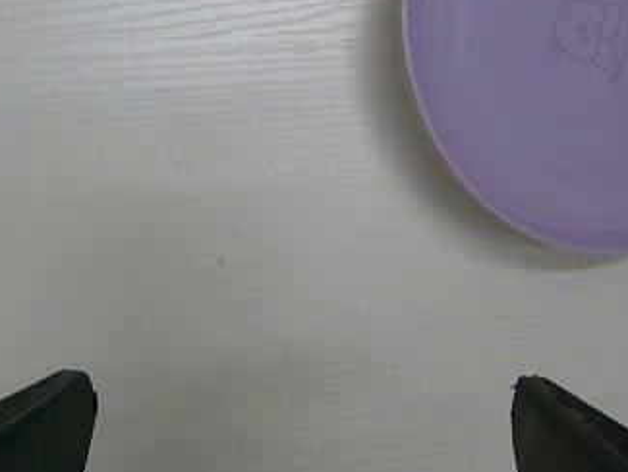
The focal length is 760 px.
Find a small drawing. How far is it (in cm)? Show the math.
Pixel: (592, 33)
Edge pixels: (554, 25), (621, 39)
Apparent size = sqrt((621 - 554)^2 + (39 - 25)^2) = 68 px
Actual size: about 3.4 cm
Distance = focal length * actual size / apparent size = 760 * 3.4 / 68 = 38.0 cm
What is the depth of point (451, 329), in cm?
36.9
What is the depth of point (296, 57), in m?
0.335
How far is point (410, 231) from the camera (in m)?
0.357
